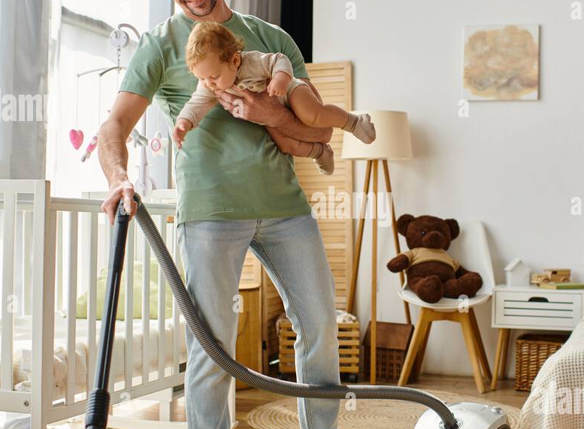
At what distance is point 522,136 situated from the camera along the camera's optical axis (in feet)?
13.0

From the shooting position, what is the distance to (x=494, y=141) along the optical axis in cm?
402

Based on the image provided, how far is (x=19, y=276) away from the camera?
2.90 m

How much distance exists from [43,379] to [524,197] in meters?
2.65

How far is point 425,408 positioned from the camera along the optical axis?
3261mm

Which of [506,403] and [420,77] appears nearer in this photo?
[506,403]

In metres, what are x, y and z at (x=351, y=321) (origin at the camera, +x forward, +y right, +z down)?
(3.94, 0.28, 0.51)

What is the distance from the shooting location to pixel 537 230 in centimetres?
394

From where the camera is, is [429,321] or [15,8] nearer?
[15,8]

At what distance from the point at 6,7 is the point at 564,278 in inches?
100

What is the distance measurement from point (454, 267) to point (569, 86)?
103 centimetres

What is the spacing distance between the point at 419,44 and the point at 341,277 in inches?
48.7

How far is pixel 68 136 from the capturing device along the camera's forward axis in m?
3.25

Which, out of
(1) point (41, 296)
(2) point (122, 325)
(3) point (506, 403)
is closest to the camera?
(1) point (41, 296)

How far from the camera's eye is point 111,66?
3.53 m

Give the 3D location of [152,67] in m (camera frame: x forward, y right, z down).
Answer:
(1.93, -0.32, -0.33)

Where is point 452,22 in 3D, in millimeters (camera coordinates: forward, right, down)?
(4124, 796, -952)

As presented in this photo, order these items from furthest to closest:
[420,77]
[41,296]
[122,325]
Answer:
[420,77], [122,325], [41,296]

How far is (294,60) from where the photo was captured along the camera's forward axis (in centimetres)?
212

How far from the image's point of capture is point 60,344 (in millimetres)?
2282

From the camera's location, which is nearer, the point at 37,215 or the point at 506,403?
the point at 37,215

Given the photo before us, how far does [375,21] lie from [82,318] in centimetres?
227

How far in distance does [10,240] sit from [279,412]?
1.43 metres
